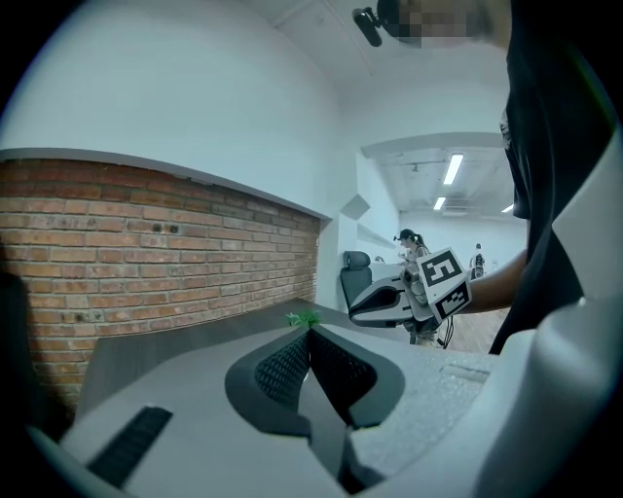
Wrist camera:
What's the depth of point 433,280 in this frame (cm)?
About 16.8 cm

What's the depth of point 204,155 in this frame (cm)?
About 44.1 cm

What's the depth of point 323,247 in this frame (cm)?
About 128.7 cm

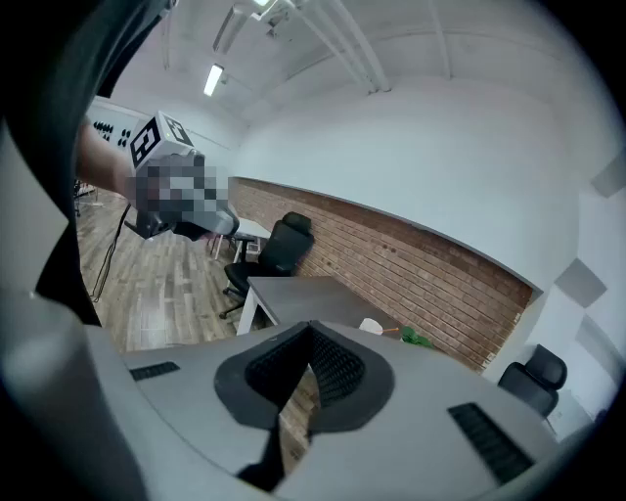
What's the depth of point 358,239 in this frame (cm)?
About 120.8 cm

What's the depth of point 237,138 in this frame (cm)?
About 319.3 cm

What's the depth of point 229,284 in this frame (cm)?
About 162.7 cm

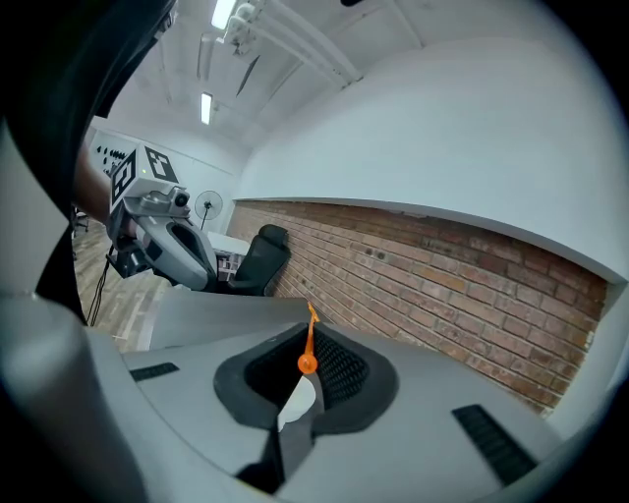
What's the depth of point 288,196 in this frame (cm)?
About 121.8 cm

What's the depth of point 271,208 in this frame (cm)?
About 176.9 cm

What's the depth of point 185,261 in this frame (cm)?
About 11.2 cm

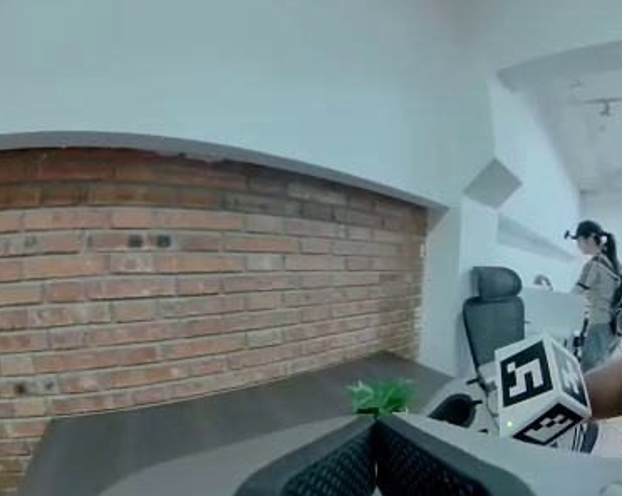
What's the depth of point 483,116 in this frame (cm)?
About 88.7 cm

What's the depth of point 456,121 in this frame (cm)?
About 100.0 cm

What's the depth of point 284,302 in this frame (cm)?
About 81.5 cm

